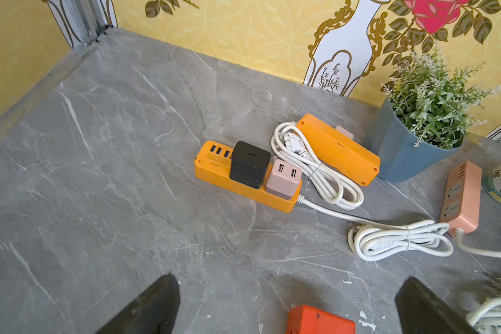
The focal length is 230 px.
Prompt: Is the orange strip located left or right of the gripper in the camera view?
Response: left

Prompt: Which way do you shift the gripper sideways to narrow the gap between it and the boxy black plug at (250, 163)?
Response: left

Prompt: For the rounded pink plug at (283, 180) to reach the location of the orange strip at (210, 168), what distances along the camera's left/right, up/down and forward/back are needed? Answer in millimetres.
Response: 103 mm left, 13 mm up, 28 mm forward

